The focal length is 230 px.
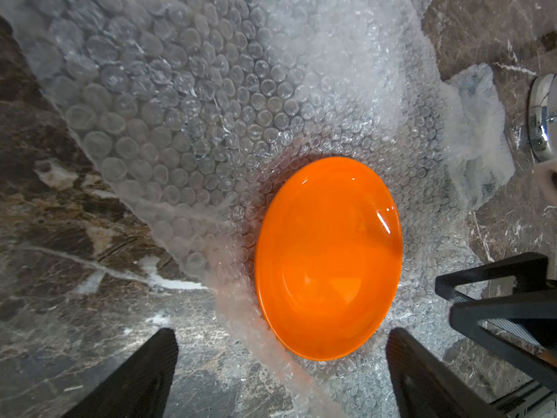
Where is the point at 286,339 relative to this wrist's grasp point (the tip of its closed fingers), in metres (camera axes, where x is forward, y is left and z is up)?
(0.072, -0.005, -0.036)

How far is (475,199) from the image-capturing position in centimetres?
27.5

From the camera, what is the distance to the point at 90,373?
5.07 inches

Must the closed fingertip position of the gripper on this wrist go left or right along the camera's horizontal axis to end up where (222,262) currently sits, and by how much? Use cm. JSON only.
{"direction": "left", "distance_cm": 3.9}

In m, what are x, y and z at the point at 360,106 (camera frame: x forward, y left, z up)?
(0.187, -0.065, 0.077)

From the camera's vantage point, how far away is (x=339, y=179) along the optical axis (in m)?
0.19

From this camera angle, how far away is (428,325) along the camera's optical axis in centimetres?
27.8

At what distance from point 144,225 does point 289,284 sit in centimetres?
10.7

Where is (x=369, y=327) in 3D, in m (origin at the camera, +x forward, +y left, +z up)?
(0.211, -0.082, -0.100)

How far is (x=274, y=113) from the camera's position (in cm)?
16.4

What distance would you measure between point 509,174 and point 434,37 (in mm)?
180

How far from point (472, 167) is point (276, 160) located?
0.24 meters

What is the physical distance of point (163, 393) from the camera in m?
0.09

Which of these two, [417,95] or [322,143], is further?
[417,95]

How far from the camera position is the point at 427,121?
9.23 inches

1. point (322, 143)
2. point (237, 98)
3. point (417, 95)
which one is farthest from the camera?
point (417, 95)

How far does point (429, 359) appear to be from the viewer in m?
0.07

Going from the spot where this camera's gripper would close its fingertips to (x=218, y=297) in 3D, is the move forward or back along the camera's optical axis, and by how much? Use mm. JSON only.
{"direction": "forward", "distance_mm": 66}

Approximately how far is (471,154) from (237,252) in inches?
10.91

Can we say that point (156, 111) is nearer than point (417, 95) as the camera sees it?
Yes

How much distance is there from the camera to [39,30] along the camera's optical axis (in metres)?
0.12

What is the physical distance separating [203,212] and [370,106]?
15.3 cm

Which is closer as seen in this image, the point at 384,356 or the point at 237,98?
the point at 237,98

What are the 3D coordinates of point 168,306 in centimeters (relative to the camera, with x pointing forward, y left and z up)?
(14.6, 6.9, -5.7)

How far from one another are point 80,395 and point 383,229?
0.24 metres

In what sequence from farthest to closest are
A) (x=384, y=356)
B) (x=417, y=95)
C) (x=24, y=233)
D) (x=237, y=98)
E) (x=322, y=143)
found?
(x=384, y=356) > (x=417, y=95) > (x=322, y=143) > (x=237, y=98) > (x=24, y=233)

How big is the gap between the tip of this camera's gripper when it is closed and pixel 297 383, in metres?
0.13
